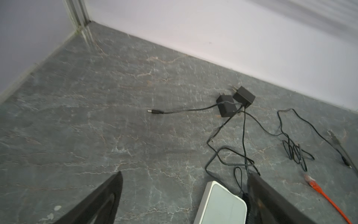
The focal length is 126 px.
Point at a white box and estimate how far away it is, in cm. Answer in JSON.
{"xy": [220, 203], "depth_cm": 20.5}
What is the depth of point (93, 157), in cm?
21.3
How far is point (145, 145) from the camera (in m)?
0.24
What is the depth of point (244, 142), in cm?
30.2
